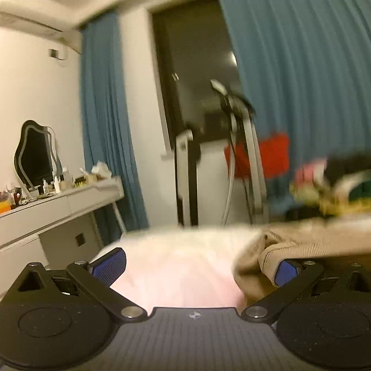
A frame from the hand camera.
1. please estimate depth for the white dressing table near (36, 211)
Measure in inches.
The white dressing table near (36, 211) sits about 34.6 inches away.
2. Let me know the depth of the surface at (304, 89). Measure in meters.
I'd say 1.144 meters.
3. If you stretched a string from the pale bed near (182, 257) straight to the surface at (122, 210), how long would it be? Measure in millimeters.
About 1519 millimeters.
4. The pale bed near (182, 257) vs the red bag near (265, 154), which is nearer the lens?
The nearer one is the pale bed.
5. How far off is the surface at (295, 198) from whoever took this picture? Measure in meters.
Maybe 1.077 meters.
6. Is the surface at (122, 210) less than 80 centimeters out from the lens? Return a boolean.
False
